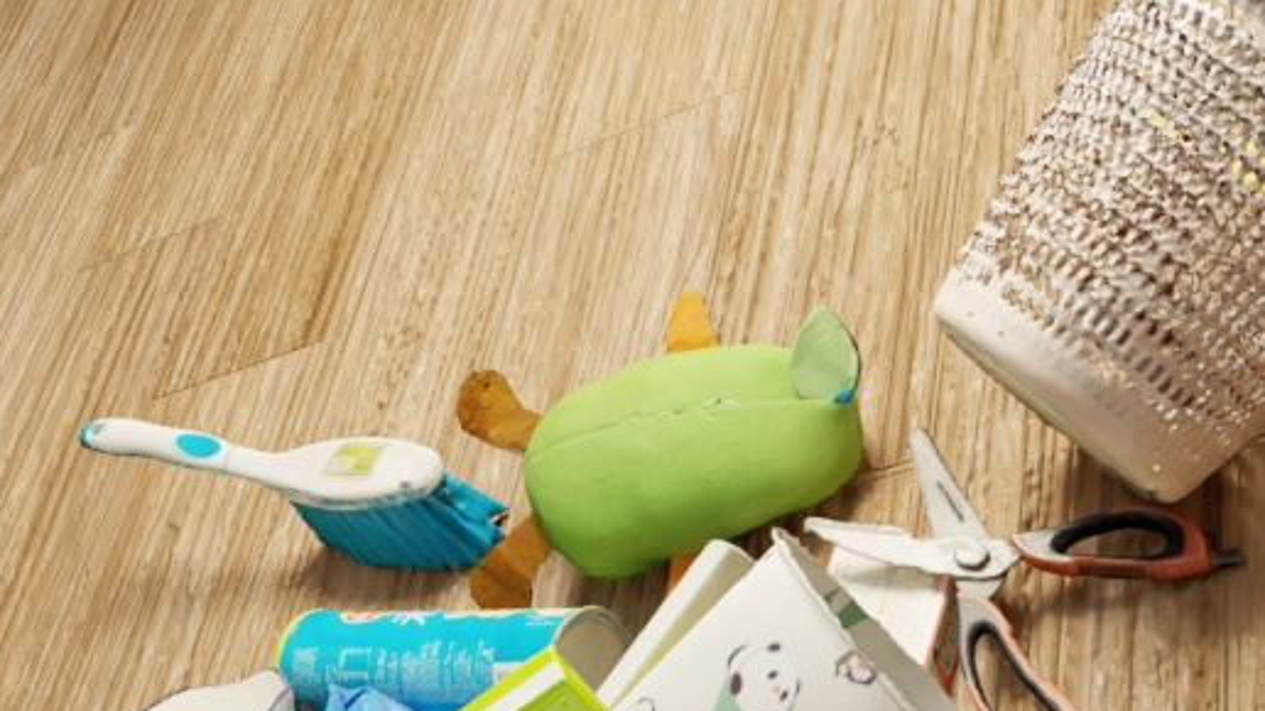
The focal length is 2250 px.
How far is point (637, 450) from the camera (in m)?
1.190
